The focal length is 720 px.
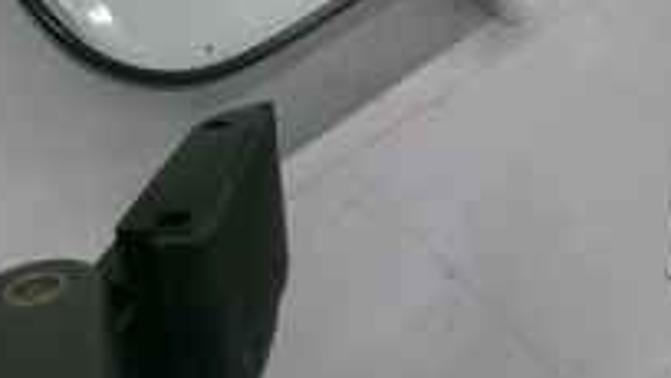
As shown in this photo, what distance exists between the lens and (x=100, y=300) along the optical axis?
78 mm

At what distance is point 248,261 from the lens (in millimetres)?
96

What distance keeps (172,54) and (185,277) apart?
3.71 inches

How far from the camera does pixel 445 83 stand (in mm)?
201

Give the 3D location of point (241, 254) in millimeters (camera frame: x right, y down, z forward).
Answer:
(-12, 9, 94)

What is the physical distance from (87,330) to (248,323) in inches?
0.97

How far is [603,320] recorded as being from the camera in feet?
0.515

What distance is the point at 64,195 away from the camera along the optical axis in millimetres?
189

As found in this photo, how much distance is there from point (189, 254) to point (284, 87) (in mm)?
129

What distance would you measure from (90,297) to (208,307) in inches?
0.49

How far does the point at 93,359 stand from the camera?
0.069m

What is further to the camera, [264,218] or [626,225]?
[626,225]

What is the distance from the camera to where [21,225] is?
0.185 m

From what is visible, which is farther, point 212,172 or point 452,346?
point 452,346

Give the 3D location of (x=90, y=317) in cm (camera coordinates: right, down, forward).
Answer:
(-2.4, 1.3, 7.5)

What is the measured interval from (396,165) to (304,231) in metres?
0.030

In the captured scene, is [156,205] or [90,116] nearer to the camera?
[156,205]

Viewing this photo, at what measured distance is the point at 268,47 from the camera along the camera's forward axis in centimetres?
17.3

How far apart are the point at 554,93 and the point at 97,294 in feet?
0.490

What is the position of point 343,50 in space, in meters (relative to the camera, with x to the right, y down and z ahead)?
(0.003, -0.040, 0.211)

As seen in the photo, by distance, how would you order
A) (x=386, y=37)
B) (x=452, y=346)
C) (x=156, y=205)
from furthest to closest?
(x=386, y=37)
(x=452, y=346)
(x=156, y=205)

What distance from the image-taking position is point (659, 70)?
19.7 cm

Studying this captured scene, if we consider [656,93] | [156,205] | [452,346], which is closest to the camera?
[156,205]
